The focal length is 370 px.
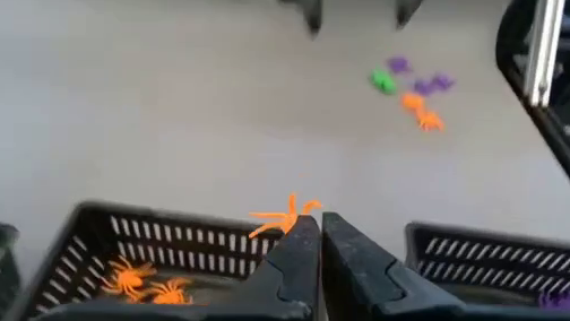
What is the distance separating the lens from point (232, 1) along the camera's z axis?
0.54m

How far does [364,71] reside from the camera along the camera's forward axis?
1.478 feet

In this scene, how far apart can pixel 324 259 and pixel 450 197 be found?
280mm

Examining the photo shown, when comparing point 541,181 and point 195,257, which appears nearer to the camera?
point 195,257

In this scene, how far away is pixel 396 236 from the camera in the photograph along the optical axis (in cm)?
29.6

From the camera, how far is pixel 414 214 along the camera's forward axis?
1.030 feet

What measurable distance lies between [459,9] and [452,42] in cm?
12.1

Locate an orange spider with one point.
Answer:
[284,217]

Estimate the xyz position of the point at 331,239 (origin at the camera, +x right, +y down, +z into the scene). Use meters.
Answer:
(0.011, 0.018, 0.086)

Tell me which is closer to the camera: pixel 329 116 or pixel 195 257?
pixel 195 257

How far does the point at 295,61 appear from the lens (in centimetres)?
45.0

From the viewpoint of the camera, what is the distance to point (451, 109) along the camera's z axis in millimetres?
419

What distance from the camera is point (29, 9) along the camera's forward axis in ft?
1.53

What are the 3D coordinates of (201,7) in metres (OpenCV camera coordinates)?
(-0.119, -0.218, 0.519)

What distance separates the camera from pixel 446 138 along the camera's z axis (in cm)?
38.5

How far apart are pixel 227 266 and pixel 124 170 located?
133 millimetres

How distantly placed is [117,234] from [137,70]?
23.0 cm

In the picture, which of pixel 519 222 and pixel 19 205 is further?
pixel 519 222
